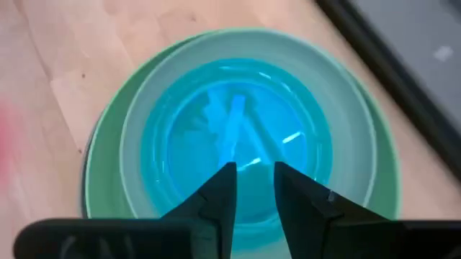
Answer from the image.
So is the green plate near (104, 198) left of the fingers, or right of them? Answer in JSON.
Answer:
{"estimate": "left"}
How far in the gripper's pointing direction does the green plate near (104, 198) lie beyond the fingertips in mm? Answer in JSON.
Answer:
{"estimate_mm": 64}
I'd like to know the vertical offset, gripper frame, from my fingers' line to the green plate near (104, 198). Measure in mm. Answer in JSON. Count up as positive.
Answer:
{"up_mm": -65}
